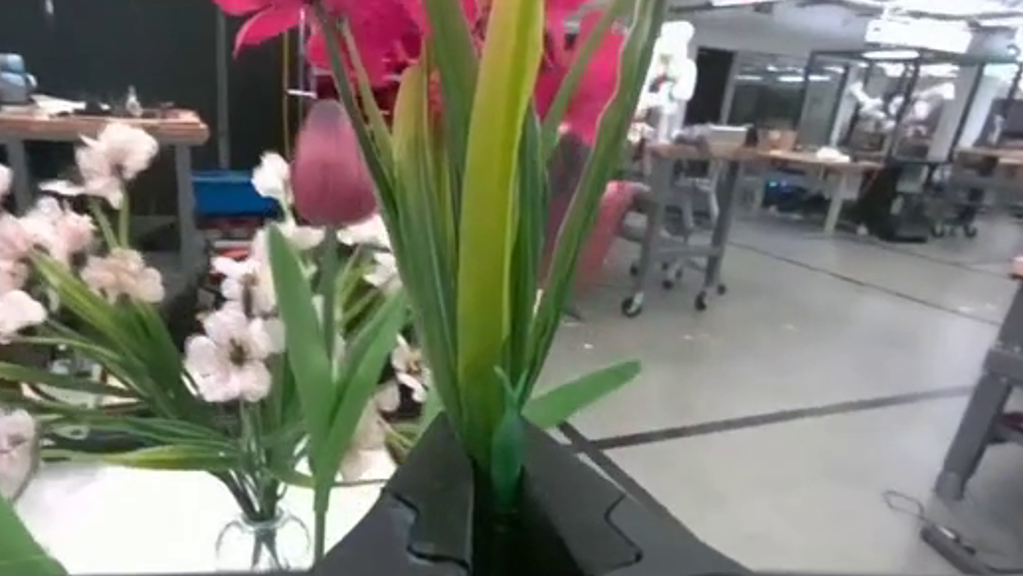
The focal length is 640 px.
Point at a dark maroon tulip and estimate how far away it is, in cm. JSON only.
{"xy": [335, 200], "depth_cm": 23.5}
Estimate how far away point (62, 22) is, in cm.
374.4
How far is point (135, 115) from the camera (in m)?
2.46
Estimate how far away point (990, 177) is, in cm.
467.7
